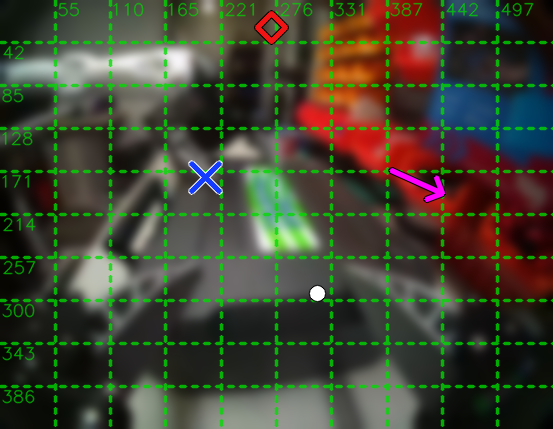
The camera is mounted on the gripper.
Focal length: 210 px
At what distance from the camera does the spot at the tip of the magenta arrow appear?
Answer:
about 9.4 inches
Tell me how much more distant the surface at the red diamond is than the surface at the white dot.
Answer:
about 61.4 inches
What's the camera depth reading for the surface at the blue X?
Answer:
about 8.3 inches
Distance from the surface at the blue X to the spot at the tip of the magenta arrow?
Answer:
about 11.2 inches
